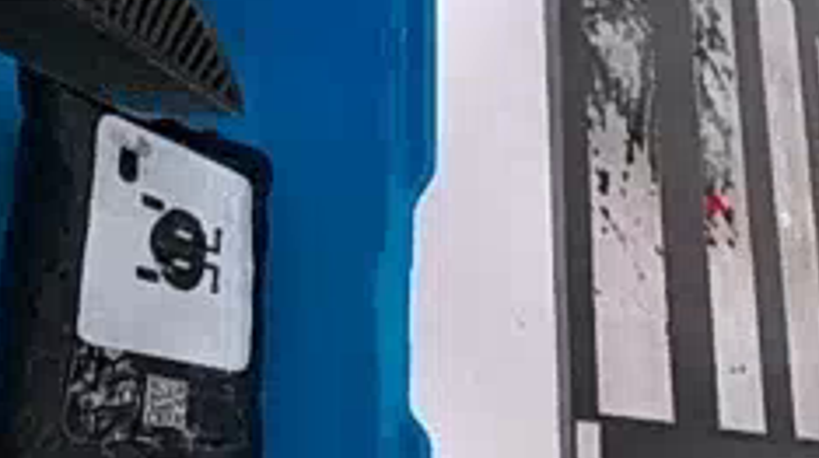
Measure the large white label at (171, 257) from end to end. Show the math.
True size ~ 6.4 cm
Edge pixels: (162, 356), (182, 147)
Size in pixels = sqrt((182 - 162)**2 + (356 - 147)**2) = 210 px
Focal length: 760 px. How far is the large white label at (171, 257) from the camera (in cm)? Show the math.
Depth = focal length * true size / size in pixels = 760 * 6.4 / 210 = 23.2 cm
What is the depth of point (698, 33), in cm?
273.6
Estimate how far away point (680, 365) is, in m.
2.271
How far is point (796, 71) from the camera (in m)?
3.673
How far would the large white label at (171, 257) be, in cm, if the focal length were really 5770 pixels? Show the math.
Depth = focal length * true size / size in pixels = 5770 * 6.4 / 210 = 175.8 cm
